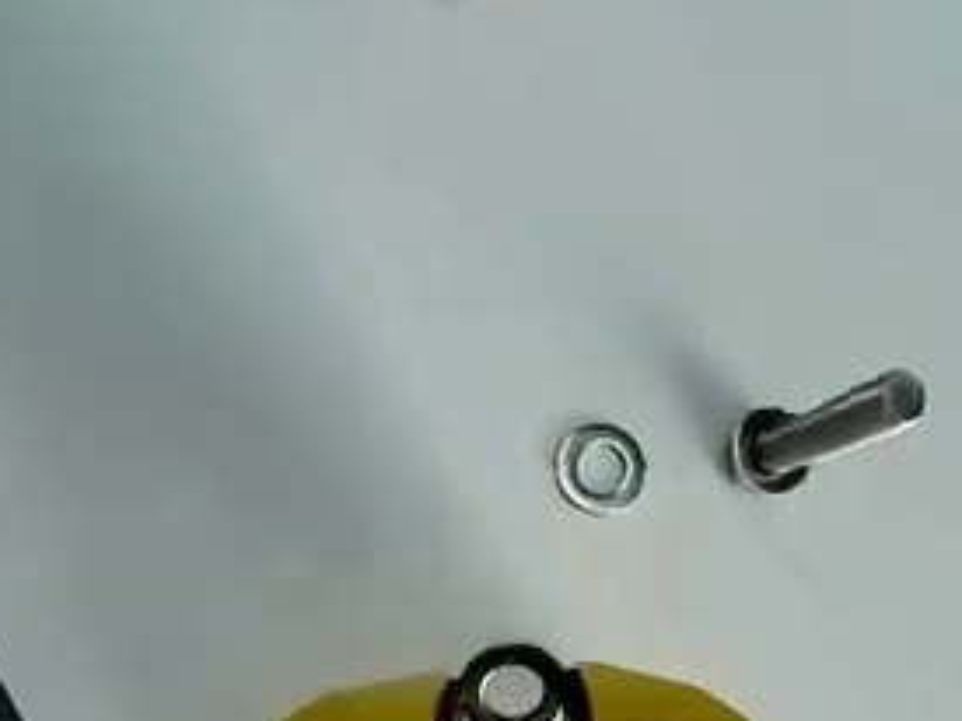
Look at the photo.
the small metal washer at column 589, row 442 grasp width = 0.8 inches
